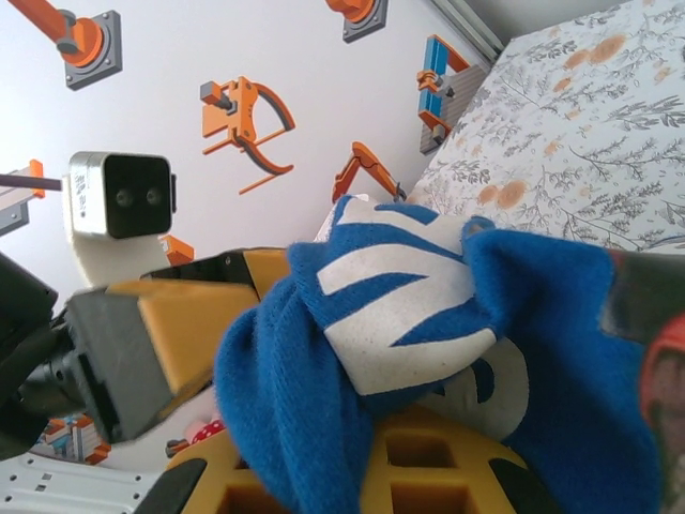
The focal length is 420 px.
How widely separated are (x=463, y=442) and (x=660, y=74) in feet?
1.62

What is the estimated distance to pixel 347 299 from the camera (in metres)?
0.07

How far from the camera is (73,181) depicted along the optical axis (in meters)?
0.20

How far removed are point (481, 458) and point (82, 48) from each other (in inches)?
28.51

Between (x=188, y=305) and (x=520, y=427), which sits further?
(x=188, y=305)

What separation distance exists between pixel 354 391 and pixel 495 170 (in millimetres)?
536

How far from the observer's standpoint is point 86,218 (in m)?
0.20

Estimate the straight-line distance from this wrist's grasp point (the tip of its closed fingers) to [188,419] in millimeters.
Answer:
777

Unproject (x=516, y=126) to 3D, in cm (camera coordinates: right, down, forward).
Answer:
(23.0, -17.2, 55.8)

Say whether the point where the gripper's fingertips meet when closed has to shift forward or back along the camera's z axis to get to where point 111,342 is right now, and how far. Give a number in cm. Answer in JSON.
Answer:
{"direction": "forward", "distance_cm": 6.2}

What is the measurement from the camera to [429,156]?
792 millimetres

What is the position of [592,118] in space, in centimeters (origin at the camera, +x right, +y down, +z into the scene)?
(27.0, -15.0, 45.4)

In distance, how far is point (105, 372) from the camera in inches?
6.28

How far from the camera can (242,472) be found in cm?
6.0

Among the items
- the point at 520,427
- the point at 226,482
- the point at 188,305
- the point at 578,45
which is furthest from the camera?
the point at 578,45

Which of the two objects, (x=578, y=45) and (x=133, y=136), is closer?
(x=578, y=45)

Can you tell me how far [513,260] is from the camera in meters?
0.07

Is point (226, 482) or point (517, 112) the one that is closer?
point (226, 482)

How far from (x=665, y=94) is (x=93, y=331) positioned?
1.621ft

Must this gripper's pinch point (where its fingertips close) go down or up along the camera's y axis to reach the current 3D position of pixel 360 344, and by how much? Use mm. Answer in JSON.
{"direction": "up", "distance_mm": 20}

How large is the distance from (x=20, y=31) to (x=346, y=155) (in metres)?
0.49

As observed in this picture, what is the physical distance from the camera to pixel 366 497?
0.181 feet

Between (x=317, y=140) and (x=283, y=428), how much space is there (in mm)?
699

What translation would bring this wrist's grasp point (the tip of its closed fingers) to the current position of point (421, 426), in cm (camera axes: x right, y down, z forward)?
(1.3, -0.5, -2.1)

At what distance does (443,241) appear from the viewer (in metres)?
0.08

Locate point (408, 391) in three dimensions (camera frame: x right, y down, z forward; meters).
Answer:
(0.011, 0.022, 0.068)

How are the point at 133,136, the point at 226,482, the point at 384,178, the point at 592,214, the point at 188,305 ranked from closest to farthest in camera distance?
the point at 226,482
the point at 188,305
the point at 592,214
the point at 133,136
the point at 384,178
